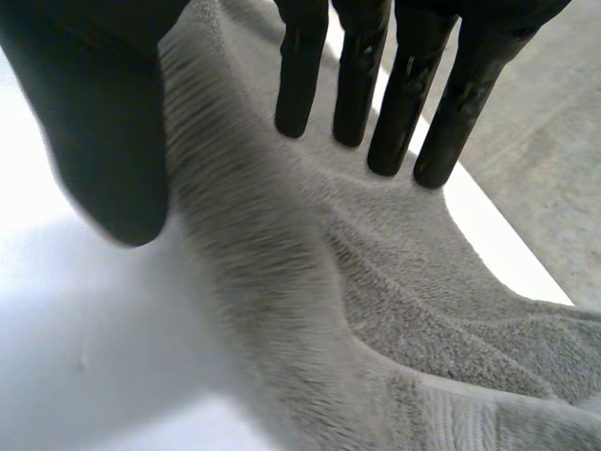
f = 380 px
<question>Is the gap between the camera and the surface at column 597, row 149 smaller than 50 inches? Return a boolean.</question>
<answer>true</answer>
<question>Give an estimate of the distance between the surface at column 519, row 230 and the surface at column 557, row 116. I need it in inches.</question>
<answer>7.0</answer>
<question>What depth would a depth sensor at the camera report for the surface at column 595, row 205 (inches)?</question>
<answer>20.5</answer>
<question>Need depth of the surface at column 537, row 64 from the camera. I need it in inches.</question>
<answer>22.2</answer>
<question>the depth at the surface at column 519, row 230 (inches)?</question>
<answer>23.0</answer>
<question>Please tell me the depth of the surface at column 527, row 48 as seen from the camera. I need it in inches.</question>
<answer>22.6</answer>
<question>Would the surface at column 557, row 116 be more than 10 inches from the camera in this shot? Return a boolean.</question>
<answer>true</answer>
<question>The surface at column 566, row 146 is how far from the camera (inches)?</question>
<answer>21.4</answer>
